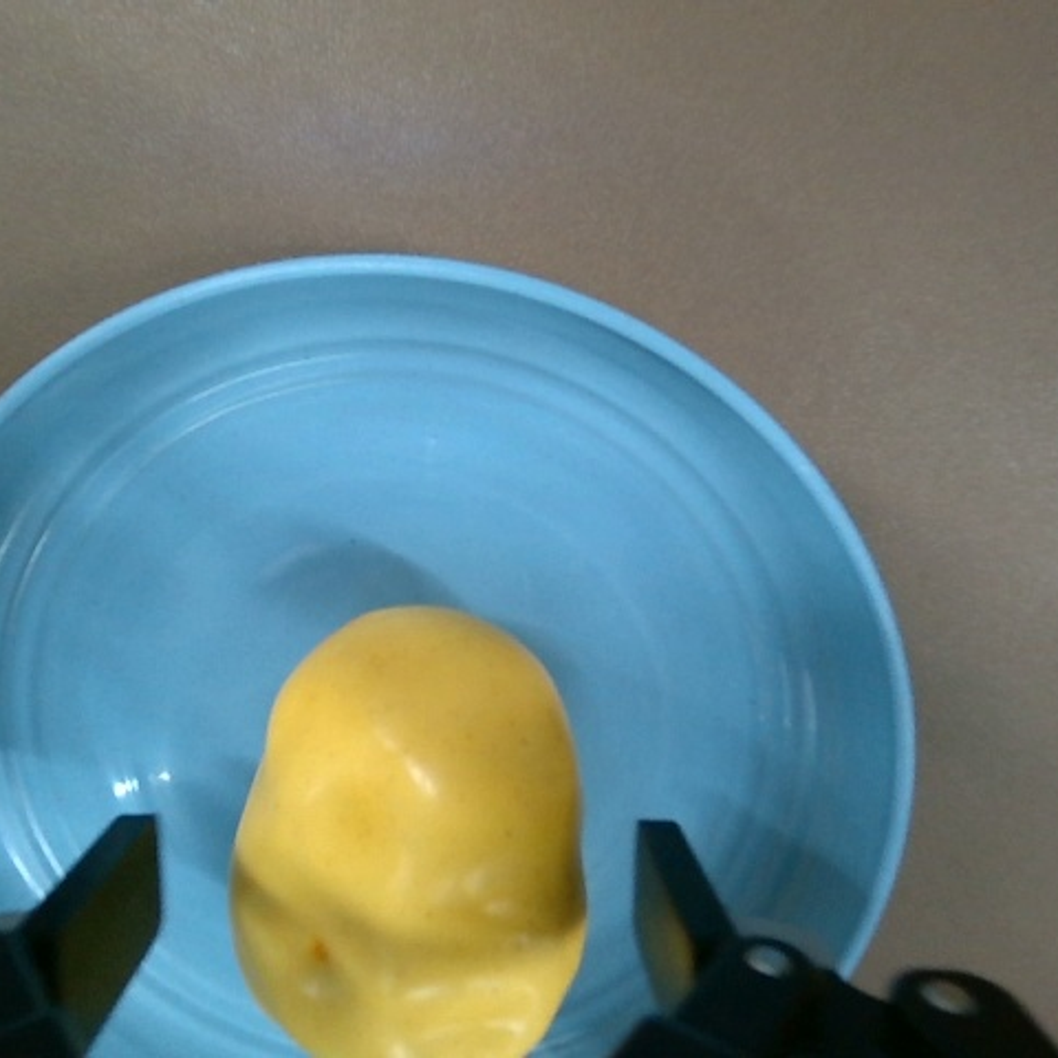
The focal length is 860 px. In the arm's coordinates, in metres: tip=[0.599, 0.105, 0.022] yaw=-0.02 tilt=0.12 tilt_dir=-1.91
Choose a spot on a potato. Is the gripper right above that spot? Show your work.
Potato: pixel (413, 860)
Where the gripper would land: (405, 842)
Offset right in the image ≈ 0.005 m
Offset up in the image ≈ 0.017 m (measured parallel to the ground, though from here the point appears below the landing spot)
Image right, in the arm's axes = (cos(yaw), sin(yaw)) = (cos(-0.02), sin(-0.02)) = (1.000, -0.020)
Image up, in the arm's axes = (-sin(yaw), cos(yaw)) = (0.020, 1.000)
Move = offset right × image right + offset up × image up = 0.005 × (1.000, -0.020) + 0.017 × (0.020, 1.000) = (0.005, 0.017) m
New position = tip + move = (0.599, 0.105) + (0.005, 0.017) = (0.604, 0.122) m
Distance to move = √(0.005² + 0.017²) = 0.018 m
Lined up (within 0.02 m)? 0.018 < 0.02, so yes
